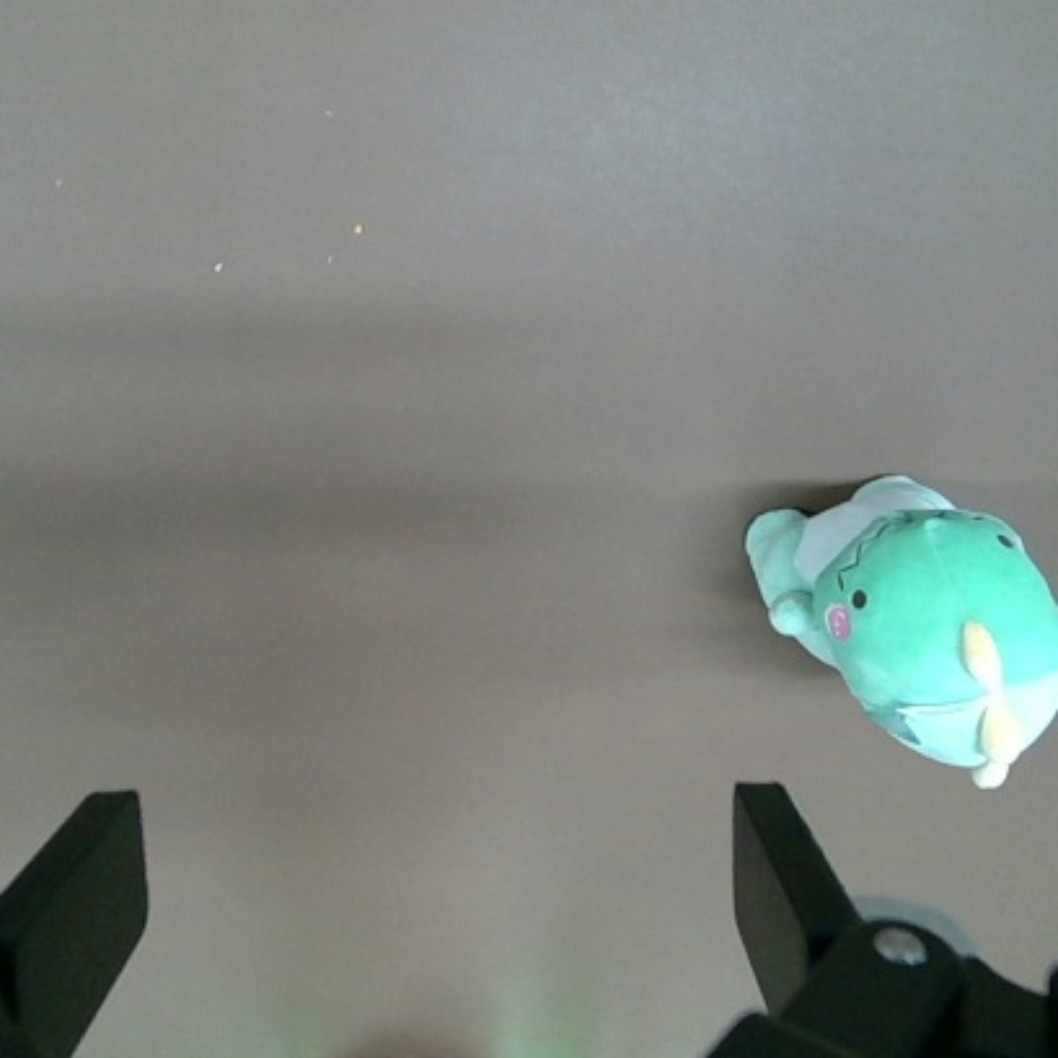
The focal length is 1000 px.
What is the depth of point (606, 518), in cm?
59.0
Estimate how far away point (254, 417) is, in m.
0.580
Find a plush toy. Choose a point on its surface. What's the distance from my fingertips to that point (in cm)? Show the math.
Where the fingertips would meet: at (439, 805), depth: about 16.4 cm
Plush toy: at (917, 593), depth: about 42.1 cm
Ahead = object depth - fingertip depth = 42.1 - 16.4 = 25.7 cm
Right of the fingertips: about 18.5 cm
Down from the fingertips: about 0.5 cm
Straight-line distance = sqrt(ahead^2 + right^2 + down^2) = sqrt(25.7^2 + 18.5^2 + 0.5^2) = 31.7 cm
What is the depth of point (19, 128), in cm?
54.3
